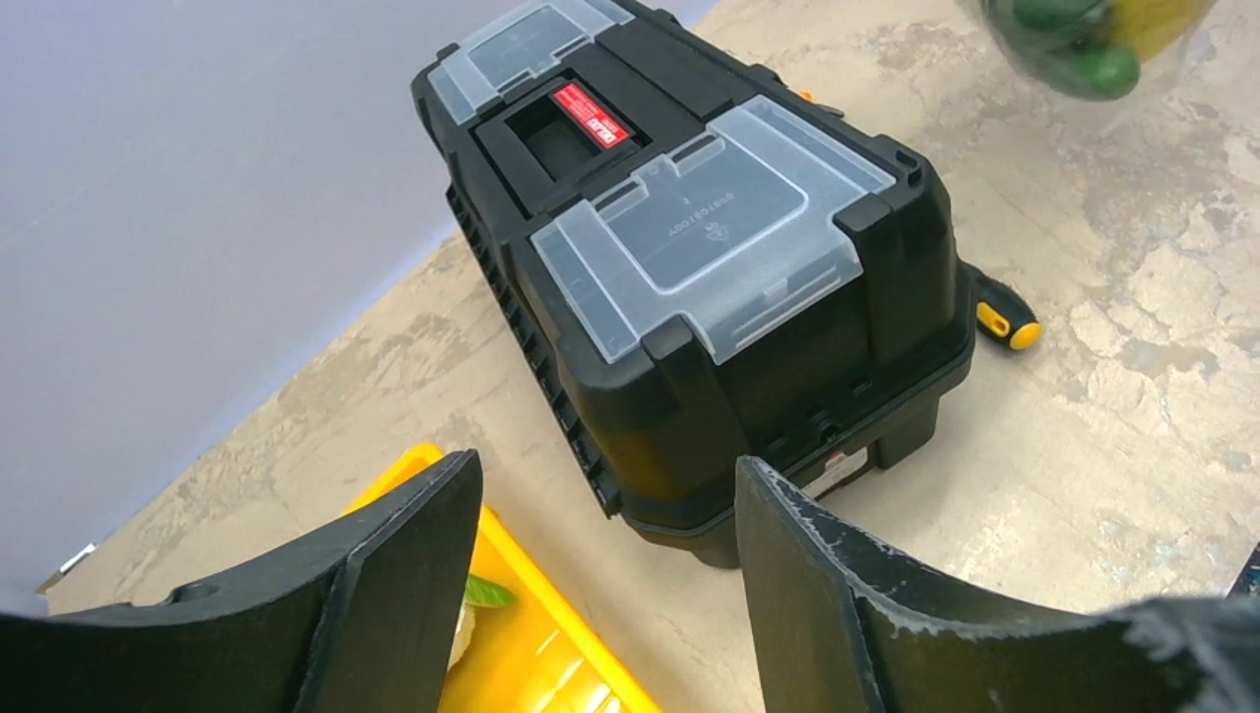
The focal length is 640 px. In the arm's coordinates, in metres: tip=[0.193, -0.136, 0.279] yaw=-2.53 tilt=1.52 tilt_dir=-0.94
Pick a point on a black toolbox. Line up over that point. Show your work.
Black toolbox: pixel (710, 236)
Where the gripper would land: (797, 697)
Error right in the image ≈ 0.017 m (as if seen from straight overhead; perspective puts the point's pixel left of the landing spot)
Error up in the image ≈ 0.142 m
Image right, in the arm's axes = (cos(yaw), sin(yaw)) = (cos(-2.53), sin(-2.53)) = (-0.819, -0.574)
Image up, in the arm's axes = (-sin(yaw), cos(yaw)) = (0.574, -0.819)
Move = error right × image right + error up × image up = 0.017 × (-0.819, -0.574) + 0.142 × (0.574, -0.819) = (0.068, -0.126) m
Target = tip + move = (0.193, -0.136) + (0.068, -0.126) = (0.261, -0.262) m
Length of the move = √(0.068² + (-0.126)²) = 0.143 m
Lined up before moving (within 0.02 m)? 0.143 ≥ 0.02, so no
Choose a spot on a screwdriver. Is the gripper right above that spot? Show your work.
Screwdriver: pixel (1003, 312)
Where the gripper would land: (797, 697)
Error right in the image ≈ 0.168 m
Error up in the image ≈ 0.206 m
Image right, in the arm's axes = (cos(yaw), sin(yaw)) = (cos(-2.53), sin(-2.53)) = (-0.819, -0.574)
Image up, in the arm's axes = (-sin(yaw), cos(yaw)) = (0.574, -0.819)
Move = error right × image right + error up × image up = 0.168 × (-0.819, -0.574) + 0.206 × (0.574, -0.819) = (-0.019, -0.265) m
Target = tip + move = (0.193, -0.136) + (-0.019, -0.265) = (0.174, -0.401) m
Length of the move = √((-0.019)² + (-0.265)²) = 0.266 m
Lined up (within 0.02 m)? 0.266 ≥ 0.02, so no
